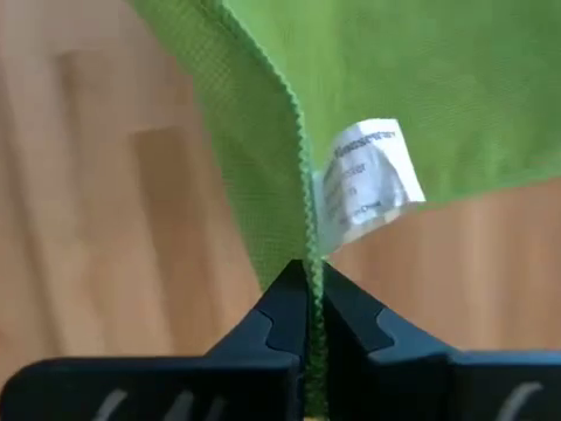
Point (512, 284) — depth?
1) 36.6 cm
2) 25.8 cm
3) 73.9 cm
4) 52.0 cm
2) 25.8 cm
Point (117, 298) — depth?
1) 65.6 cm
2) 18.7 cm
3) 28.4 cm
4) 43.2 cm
3) 28.4 cm
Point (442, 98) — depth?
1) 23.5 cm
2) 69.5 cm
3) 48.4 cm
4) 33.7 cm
1) 23.5 cm
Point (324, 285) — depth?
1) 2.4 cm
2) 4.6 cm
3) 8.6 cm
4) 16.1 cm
3) 8.6 cm
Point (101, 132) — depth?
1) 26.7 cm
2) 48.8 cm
1) 26.7 cm
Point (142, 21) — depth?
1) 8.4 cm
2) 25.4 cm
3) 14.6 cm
2) 25.4 cm
